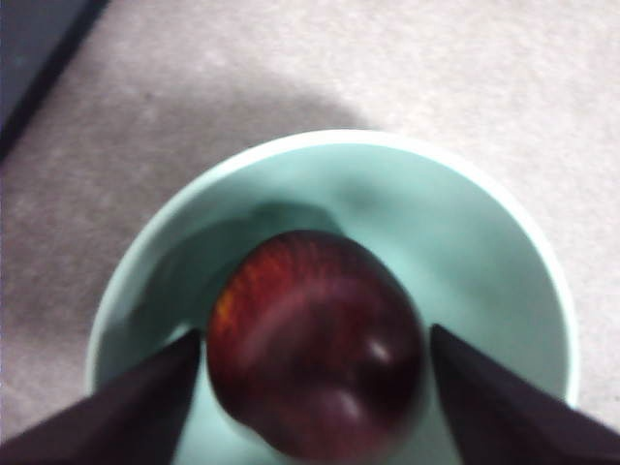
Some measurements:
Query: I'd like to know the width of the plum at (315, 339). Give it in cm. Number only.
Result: 5
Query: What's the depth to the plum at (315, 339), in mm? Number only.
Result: 97
